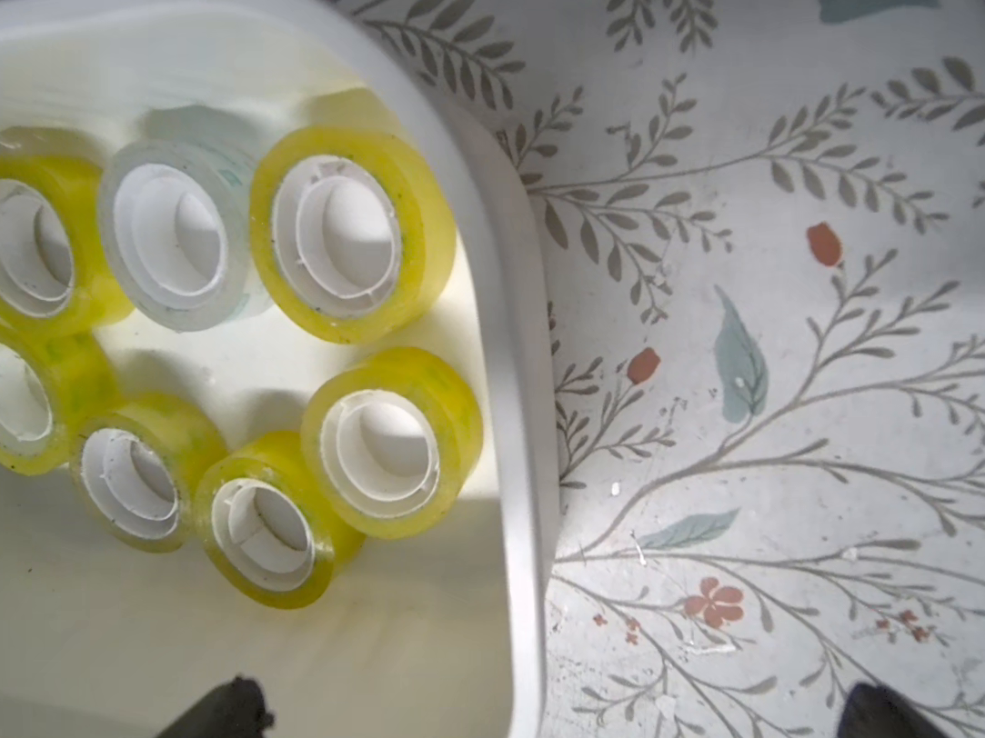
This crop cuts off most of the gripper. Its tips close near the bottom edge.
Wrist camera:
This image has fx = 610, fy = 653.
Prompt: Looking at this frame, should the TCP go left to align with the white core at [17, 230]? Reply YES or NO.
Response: YES

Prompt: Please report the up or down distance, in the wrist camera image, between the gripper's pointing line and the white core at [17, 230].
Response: 41mm up

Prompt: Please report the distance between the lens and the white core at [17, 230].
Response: 182mm

